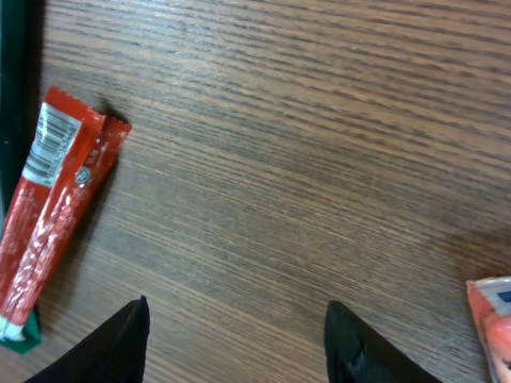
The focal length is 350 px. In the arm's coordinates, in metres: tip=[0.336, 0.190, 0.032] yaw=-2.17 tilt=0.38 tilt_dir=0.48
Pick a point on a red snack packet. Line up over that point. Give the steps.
Red snack packet: pixel (70, 122)
Going straight down, the gripper lands at: (273, 254)
Error right in the image ≈ -0.078 m
Error up in the image ≈ 0.049 m
Image right, in the arm's axes = (cos(yaw), sin(yaw)) = (cos(-2.17), sin(-2.17)) = (-0.564, -0.826)
Image up, in the arm's axes = (-sin(yaw), cos(yaw)) = (0.826, -0.564)
Move = error right × image right + error up × image up = -0.078 × (-0.564, -0.826) + 0.049 × (0.826, -0.564) = (0.084, 0.037) m
New position = tip + move = (0.336, 0.190) + (0.084, 0.037) = (0.420, 0.227) m
Length of the move = √(0.084² + 0.037²) = 0.092 m
Lined up before the move (within 0.02 m)? 0.092 ≥ 0.02, so no
